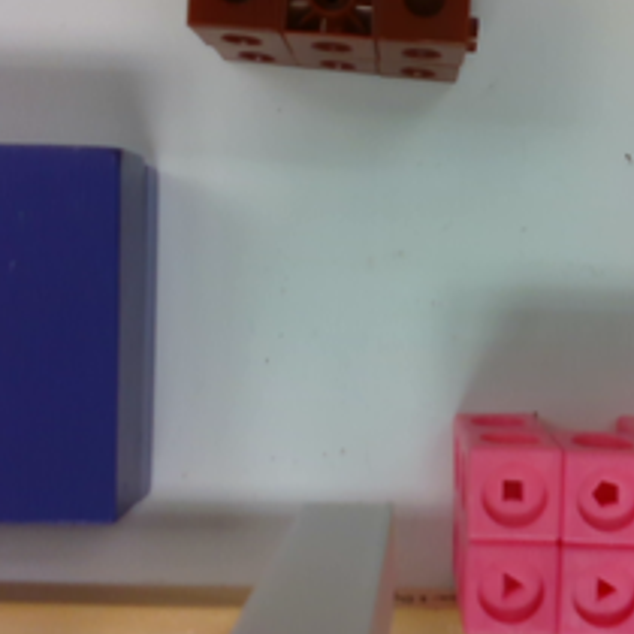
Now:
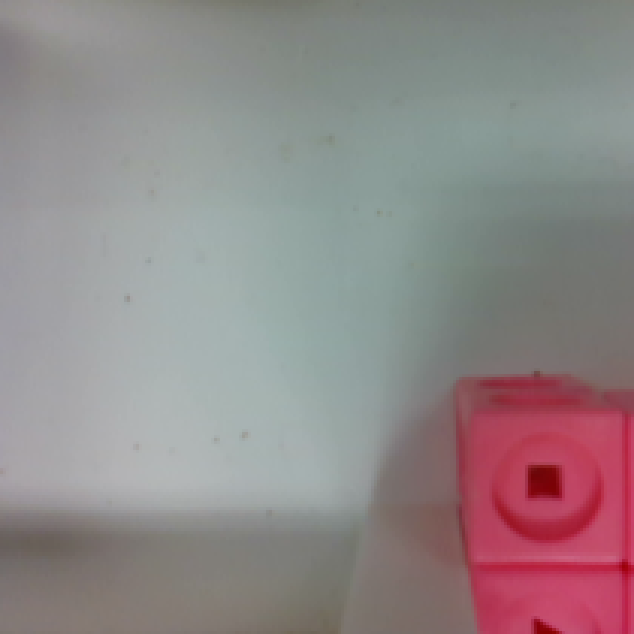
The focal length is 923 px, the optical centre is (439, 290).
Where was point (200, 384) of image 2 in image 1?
[305, 413]
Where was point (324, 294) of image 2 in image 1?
[385, 357]
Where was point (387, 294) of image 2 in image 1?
[426, 358]
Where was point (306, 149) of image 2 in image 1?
[375, 263]
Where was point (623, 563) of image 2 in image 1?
[558, 540]
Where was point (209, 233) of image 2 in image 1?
[312, 317]
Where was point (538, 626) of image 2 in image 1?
[506, 578]
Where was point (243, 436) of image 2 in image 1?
[331, 447]
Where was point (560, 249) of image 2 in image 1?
[540, 331]
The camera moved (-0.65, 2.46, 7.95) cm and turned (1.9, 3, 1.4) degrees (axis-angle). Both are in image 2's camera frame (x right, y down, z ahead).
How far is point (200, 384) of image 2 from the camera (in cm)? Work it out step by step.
Match in image 1: (305, 413)
Lens distortion: small
Without the rotation = (305, 413) rotated by (-1.9, -3, -1.4) degrees = (258, 449)
Shift in y = 449 − 384 = 65 px
Pixels from centre = 449 − 290 = 159 px
Depth = (focal length × move down − pixels from centre × move ahead) / shift = (923 × 2.46 − 159 × 7.95) / 65 = (2270.58 − 1264.05) / 65 = 1006.53 / 65 = 15.5 cm
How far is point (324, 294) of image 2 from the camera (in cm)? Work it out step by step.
Match in image 1: (385, 357)
Lens distortion: small
Without the rotation = (385, 357) rotated by (-1.9, -3, -1.4) degrees = (338, 390)
Shift in y = 390 − 294 = 96 px
Pixels from centre = 390 − 290 = 100 px
Depth = (focal length × move down − pixels from centre × move ahead) / shift = (923 × 2.46 − 100 × 7.95) / 96 = (2270.58 − 795) / 96 = 1475.58 / 96 = 15.4 cm
